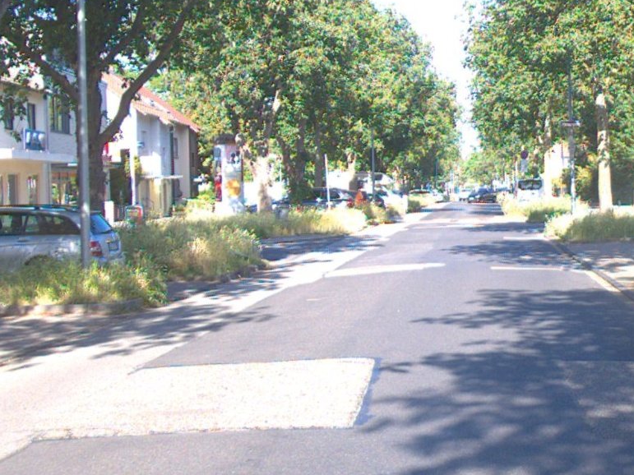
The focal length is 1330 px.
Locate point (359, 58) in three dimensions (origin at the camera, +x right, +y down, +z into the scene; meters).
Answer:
(1.81, -7.26, 56.74)

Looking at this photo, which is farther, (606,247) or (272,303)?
(606,247)

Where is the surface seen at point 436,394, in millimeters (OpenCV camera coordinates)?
(897, 1133, 10046)

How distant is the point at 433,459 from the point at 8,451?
276 cm

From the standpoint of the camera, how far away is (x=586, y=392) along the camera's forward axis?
9.97m

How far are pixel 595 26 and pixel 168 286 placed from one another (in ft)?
58.6

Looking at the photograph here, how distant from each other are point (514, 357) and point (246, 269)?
16.2 m

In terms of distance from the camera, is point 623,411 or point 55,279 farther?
point 55,279

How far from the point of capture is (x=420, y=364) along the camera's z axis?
11.6m

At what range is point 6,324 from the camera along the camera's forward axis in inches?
708

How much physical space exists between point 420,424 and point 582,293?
1095cm

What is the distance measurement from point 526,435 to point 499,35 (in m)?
31.1

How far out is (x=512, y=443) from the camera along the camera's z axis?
7.94 m

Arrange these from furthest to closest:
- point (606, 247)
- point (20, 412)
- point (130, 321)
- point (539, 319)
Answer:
point (606, 247)
point (130, 321)
point (539, 319)
point (20, 412)

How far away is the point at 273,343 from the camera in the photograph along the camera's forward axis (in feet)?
45.0

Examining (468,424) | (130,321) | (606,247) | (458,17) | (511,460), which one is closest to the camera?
(511,460)

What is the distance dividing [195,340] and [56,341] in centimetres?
207

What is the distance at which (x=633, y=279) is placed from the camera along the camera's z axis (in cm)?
2125

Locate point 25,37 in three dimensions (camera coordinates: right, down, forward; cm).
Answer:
(-566, -376, 2691)

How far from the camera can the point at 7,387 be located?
11732 millimetres

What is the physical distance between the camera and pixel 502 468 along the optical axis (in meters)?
7.24

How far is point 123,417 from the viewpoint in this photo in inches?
379
